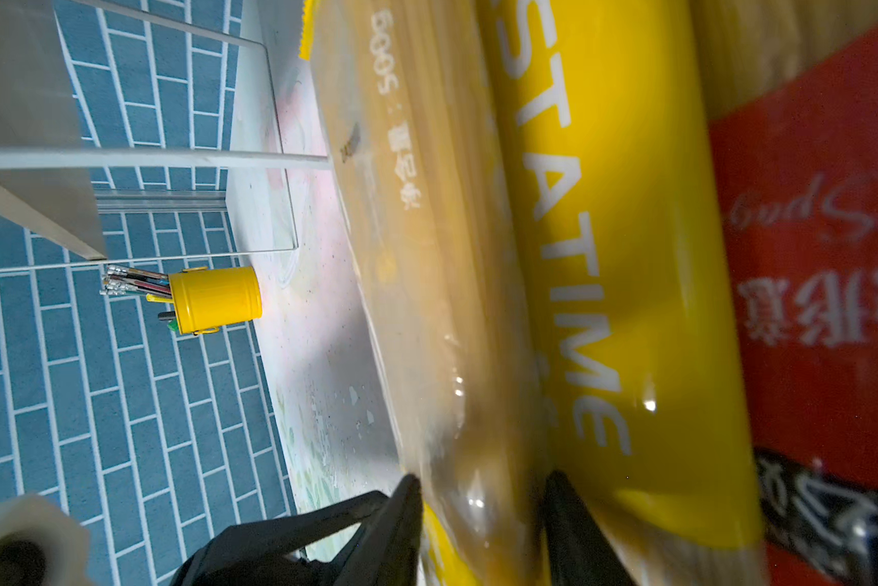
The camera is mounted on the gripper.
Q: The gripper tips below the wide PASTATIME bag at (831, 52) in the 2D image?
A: Yes.
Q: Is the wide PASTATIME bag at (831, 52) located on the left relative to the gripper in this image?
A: No.
